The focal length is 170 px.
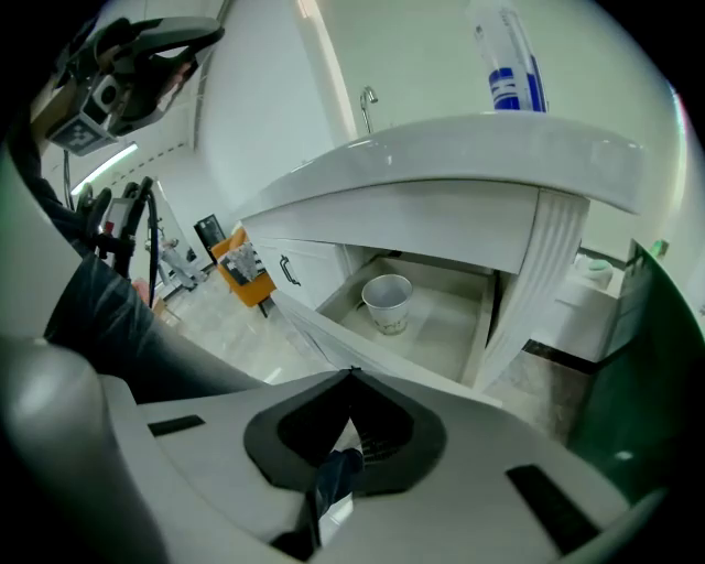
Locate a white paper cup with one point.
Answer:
(386, 302)

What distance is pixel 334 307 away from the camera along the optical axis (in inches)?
12.56

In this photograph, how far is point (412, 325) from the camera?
0.935 feet

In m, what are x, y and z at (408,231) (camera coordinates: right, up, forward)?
(0.073, 0.073, 0.202)

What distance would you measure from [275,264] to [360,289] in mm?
472

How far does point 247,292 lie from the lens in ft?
3.606

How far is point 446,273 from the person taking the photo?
0.291m

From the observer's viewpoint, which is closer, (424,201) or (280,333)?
(424,201)

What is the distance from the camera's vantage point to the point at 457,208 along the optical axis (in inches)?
5.53

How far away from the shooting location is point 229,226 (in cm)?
303.0

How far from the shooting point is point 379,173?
0.473ft

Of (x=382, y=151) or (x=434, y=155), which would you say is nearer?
(x=434, y=155)

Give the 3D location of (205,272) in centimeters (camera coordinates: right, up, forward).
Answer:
(-329.8, 34.0, 299.2)

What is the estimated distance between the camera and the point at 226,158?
143.5 cm

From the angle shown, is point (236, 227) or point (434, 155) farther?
point (236, 227)

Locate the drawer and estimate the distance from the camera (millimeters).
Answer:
(447, 325), 261 millimeters

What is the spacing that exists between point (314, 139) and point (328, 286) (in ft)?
2.698

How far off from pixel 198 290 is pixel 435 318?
3476 mm

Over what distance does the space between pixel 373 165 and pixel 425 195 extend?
0.062m
